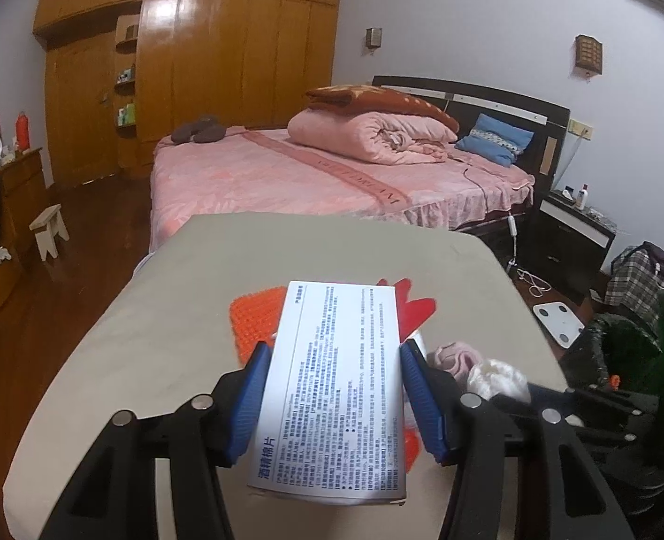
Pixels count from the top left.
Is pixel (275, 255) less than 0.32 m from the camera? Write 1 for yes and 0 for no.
0
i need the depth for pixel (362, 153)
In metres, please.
~1.103 m.
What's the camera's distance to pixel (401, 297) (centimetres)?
~26.1 cm.
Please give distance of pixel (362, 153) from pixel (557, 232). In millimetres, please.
~1134 mm.
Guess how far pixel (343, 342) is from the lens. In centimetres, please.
~11.8 cm.
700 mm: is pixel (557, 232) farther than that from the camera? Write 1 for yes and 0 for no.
1
